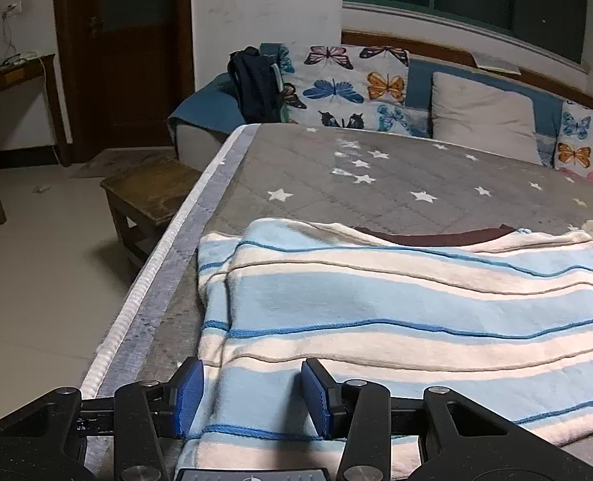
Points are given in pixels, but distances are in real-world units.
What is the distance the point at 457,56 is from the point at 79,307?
7.427 feet

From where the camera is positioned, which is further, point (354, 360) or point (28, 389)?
point (28, 389)

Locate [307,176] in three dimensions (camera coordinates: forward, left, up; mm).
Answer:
(423, -13, 72)

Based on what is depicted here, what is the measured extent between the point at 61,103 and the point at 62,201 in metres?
0.752

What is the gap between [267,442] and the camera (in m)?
0.138

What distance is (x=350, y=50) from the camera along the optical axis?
1.631 m

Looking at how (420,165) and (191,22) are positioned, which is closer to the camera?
(420,165)

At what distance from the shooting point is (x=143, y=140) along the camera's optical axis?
7.764ft

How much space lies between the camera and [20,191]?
73.68 inches

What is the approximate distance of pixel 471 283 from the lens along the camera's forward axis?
0.819 ft

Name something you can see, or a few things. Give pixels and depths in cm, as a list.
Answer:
- wooden stool [147, 202]: 93.3 cm
- grey star-patterned tabletop [380, 181]: 42.7 cm
- folded blue-and-cream striped garment [431, 308]: 22.3 cm

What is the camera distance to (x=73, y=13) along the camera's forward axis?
1.706 m

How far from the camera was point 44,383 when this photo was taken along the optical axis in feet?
2.868

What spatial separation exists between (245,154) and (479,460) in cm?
45.4

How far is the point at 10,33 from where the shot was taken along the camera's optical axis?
1650 millimetres

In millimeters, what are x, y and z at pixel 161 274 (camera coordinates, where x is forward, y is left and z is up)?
(261, 97, -24)

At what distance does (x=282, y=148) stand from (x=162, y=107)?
208.0 cm

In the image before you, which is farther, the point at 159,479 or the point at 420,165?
the point at 420,165
